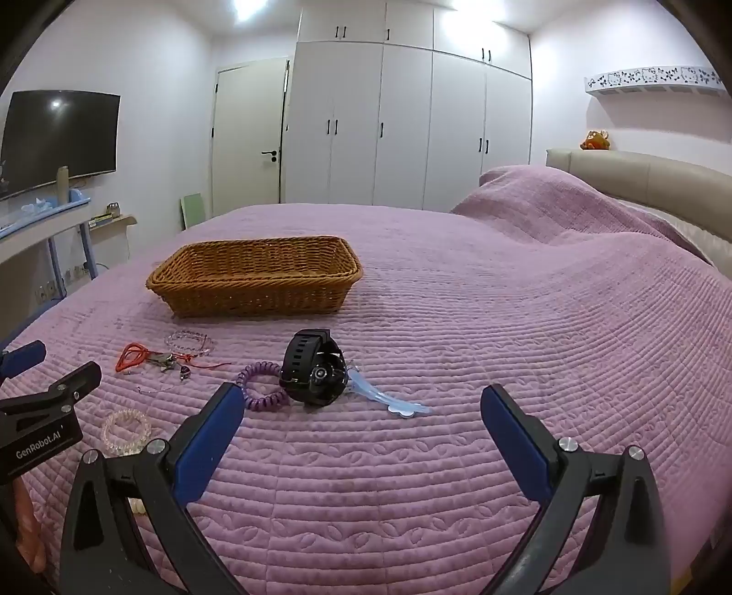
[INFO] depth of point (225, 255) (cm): 43.3
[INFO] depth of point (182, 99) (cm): 159.4
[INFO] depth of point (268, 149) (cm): 235.5
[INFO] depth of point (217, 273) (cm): 43.3
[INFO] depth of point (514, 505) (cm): 13.4
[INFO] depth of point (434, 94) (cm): 172.6
